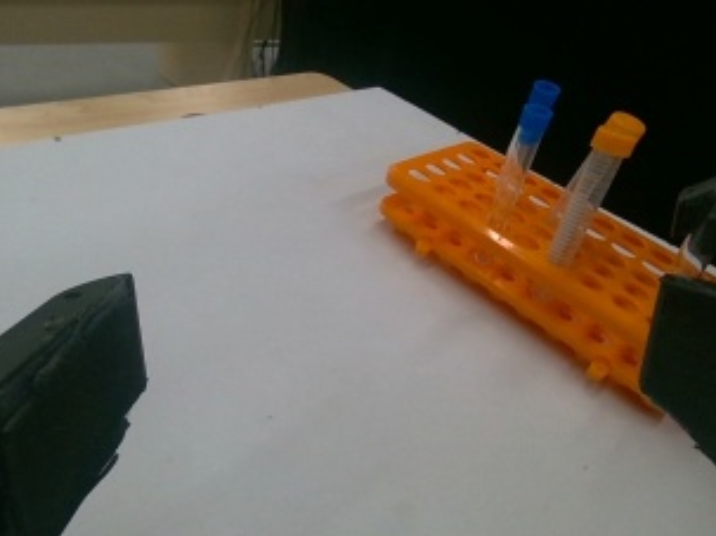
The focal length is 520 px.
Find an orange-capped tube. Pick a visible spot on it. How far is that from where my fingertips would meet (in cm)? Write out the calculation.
Where the fingertips would meet: at (383, 292), depth ≈ 11.2 cm
Orange-capped tube: at (594, 178), depth ≈ 28.8 cm
Forward = object depth - fingertip depth = 28.8 - 11.2 = 17.6 cm
Right of the fingertips ≈ 13.5 cm
Down from the fingertips ≈ -6.1 cm
Straight-line distance = √(forward² + right² + down²) = √(17.6² + 13.5² + (-6.1)²) = 23.0 cm
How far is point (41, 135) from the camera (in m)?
0.420
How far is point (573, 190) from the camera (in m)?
0.303
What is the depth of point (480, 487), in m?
0.242
